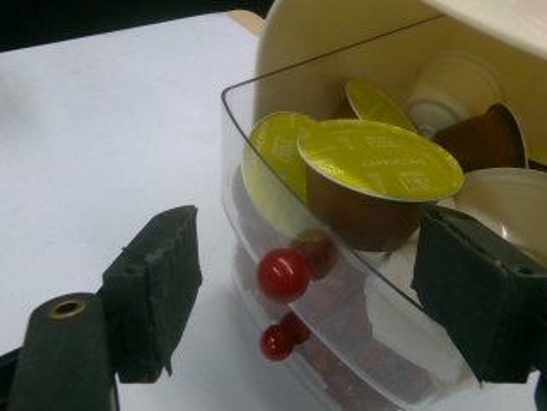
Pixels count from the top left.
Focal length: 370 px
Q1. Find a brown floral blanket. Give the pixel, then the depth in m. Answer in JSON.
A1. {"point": null, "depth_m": null}

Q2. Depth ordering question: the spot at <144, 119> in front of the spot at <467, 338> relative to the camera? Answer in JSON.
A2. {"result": false}

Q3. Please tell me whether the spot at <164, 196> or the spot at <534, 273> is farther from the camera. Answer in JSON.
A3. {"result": "spot at <164, 196>"}

